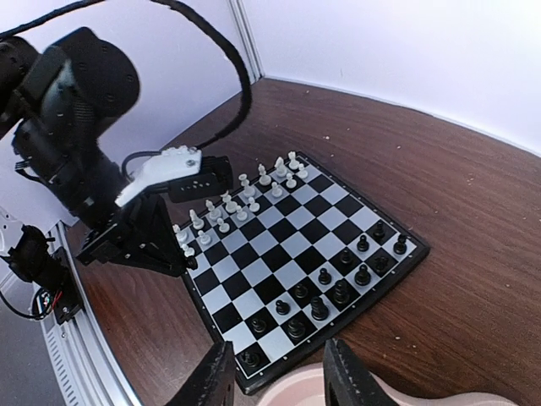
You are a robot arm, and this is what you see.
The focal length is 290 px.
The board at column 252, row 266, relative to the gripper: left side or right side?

Left!

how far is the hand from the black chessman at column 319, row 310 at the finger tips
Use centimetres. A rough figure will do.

Distance is 22 centimetres.

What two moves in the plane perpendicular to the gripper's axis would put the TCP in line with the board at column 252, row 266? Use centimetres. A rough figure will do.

Move 3 centimetres left and 14 centimetres down.

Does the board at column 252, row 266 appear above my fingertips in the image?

Yes.

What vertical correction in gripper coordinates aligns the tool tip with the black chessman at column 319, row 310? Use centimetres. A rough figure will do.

It's 14 centimetres down.

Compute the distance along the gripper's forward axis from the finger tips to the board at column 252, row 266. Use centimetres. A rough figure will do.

24 centimetres in the pointing direction.

